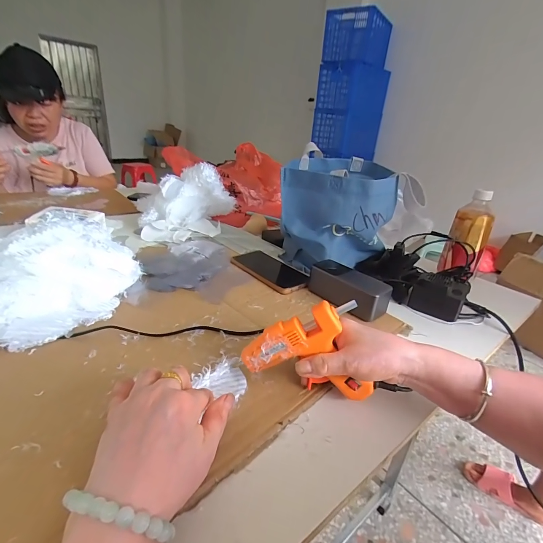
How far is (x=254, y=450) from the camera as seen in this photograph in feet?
0.932

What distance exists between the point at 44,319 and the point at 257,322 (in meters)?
0.273

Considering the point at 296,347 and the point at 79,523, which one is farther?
the point at 296,347

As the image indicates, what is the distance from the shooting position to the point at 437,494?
1.048 m

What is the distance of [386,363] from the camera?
30.0 cm

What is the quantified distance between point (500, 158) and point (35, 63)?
162.2 cm

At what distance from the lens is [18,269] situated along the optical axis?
413 millimetres

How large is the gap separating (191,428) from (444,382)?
0.238 meters

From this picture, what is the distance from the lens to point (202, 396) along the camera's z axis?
266mm

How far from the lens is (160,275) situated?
534mm

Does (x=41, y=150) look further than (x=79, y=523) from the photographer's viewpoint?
Yes

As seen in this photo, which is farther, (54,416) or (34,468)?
(54,416)

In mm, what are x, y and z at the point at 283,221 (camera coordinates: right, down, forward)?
(24, -96, 603)

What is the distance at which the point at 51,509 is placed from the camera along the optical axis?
22.7cm

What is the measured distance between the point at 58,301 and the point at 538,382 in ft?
1.806

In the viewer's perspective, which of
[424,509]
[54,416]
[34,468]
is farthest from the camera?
[424,509]

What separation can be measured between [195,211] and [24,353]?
0.501 meters

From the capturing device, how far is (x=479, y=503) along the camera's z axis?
3.380ft

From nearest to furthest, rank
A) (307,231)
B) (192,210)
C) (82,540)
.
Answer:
(82,540) → (307,231) → (192,210)

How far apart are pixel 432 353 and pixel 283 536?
0.207 meters

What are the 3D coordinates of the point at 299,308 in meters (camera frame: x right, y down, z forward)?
(0.045, 0.060, 0.504)

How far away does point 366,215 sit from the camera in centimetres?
54.6

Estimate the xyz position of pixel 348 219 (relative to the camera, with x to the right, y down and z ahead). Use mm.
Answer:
(135, -92, 550)
